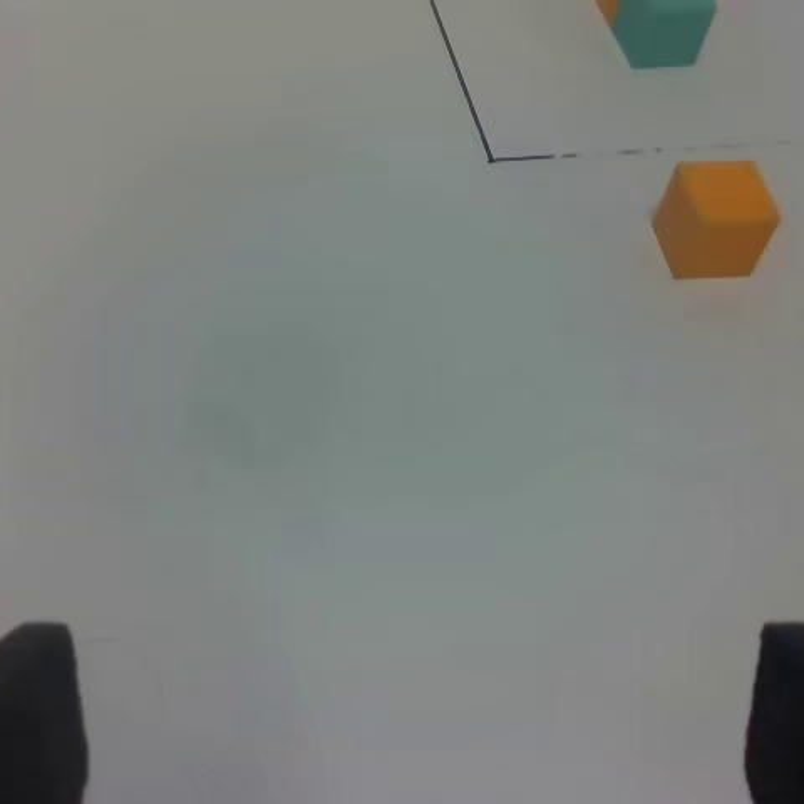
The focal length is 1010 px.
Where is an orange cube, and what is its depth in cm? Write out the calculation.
Location: (717, 216)
Edges: (653, 222), (779, 217)
Apparent size = √((779 − 653)² + (222 − 217)²) = 126 px
Physical size ≈ 5.9 cm
Distance from the camera = focal length × physical size ÷ apparent size = 1010 × 5.9 ÷ 126 = 47.3 cm
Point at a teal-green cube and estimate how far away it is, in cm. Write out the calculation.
Location: (659, 32)
Edges: (615, 34), (706, 34)
Apparent size = 706 − 615 = 91 px
Physical size ≈ 5.1 cm
Distance from the camera = focal length × physical size ÷ apparent size = 1010 × 5.1 ÷ 91 = 56.6 cm
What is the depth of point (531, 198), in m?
0.518
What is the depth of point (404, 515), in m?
0.399
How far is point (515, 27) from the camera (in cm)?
60.5
